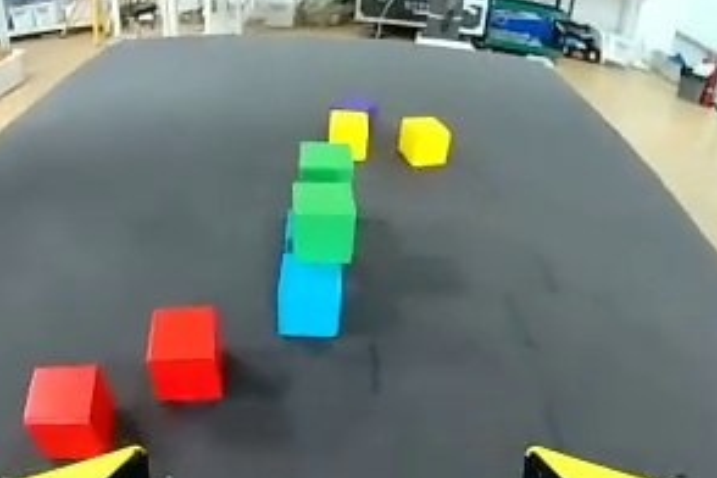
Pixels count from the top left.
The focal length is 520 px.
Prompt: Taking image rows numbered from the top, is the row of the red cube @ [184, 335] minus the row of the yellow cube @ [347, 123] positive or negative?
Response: positive

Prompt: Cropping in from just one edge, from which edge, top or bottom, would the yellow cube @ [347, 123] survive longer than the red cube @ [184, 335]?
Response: bottom

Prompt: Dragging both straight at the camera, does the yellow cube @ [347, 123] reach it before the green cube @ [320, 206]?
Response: no

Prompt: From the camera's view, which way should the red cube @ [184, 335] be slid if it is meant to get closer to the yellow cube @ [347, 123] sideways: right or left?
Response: right

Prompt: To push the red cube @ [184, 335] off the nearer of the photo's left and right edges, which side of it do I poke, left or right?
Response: right

